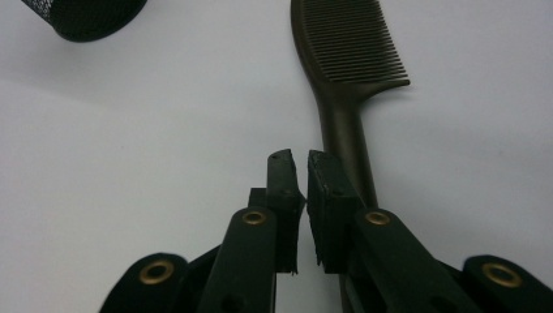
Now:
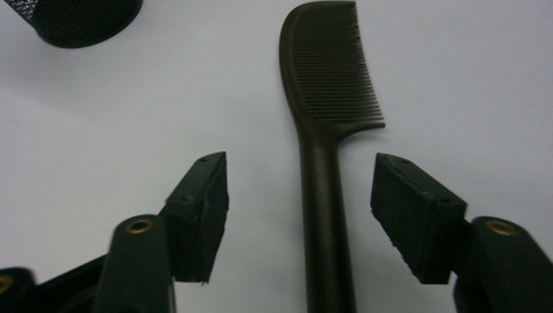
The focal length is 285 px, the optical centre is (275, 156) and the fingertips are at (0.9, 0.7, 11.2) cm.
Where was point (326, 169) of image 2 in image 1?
[348, 130]
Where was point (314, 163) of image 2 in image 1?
[336, 126]
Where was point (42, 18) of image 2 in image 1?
[58, 14]
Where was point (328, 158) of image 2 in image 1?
[349, 119]
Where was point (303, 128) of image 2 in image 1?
[322, 93]
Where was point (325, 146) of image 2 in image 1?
[346, 108]
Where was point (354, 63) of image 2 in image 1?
[371, 21]
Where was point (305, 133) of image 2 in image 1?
[324, 97]
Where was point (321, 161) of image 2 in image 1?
[343, 123]
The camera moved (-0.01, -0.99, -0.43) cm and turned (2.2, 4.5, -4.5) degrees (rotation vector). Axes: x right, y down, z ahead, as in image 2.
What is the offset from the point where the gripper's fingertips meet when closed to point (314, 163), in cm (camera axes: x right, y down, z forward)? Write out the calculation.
Same point in image 1: (336, 126)
Lens distortion: small
With the camera's turn undone = (336, 126) rotated by (-2.2, -4.5, 4.5) degrees = (314, 141)
Disparity in y = 141 - 163 = -22 px
Pixels from centre = 141 - 156 = -15 px
Depth = (focal length * move down - pixels from centre * move ahead) / disparity = (285 * (-0.99) - (-15) * (-0.43)) / (-22) = (-282.15 - 6.45) / (-22) = -288.6 / (-22) = 13.1 cm
Right of the camera = (x - centre x) * depth / focal length = (314 - 275) * 13.1 / 285 = 1.8 cm
Down from the camera = (y - centre y) * depth / focal length = (163 - 156) * 13.1 / 285 = 0.3 cm
From the fingertips = (right, down, depth) - fingertips = (1.8, 0.3, 13.1) - (0.9, 0.7, 11.2) = (0.9, -0.4, 1.9) cm
Would the fingertips close on that exact spot? no
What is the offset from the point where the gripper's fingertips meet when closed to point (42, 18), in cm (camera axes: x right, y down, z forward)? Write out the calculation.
Same point in image 1: (58, 14)
Lens distortion: small, but the parallax is too slight for a reliable depth
Estimated depth ≈ 18.4 cm
Right of the camera ≈ -15.2 cm
Down from the camera ≈ -9.0 cm
From the fingertips = (right, down, depth) - fingertips = (-15.2, -9.0, 18.4) - (0.9, 0.7, 11.2) = (-16.1, -9.7, 7.2) cm
Would the fingertips close on that exact spot? no
